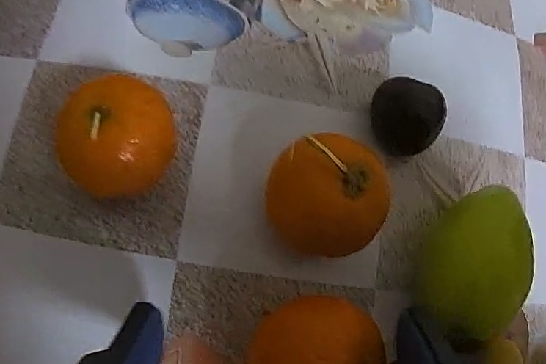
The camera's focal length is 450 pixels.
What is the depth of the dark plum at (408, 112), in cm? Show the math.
Real span ≈ 2.7 cm
Opposite edges: (408, 76), (408, 157)
Apparent span = 157 - 76 = 81 px
Depth = focal length · real span / apparent span = 450 · 2.7 / 81 = 15.0 cm
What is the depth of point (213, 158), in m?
0.147
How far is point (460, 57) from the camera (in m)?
0.174
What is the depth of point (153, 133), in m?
0.120
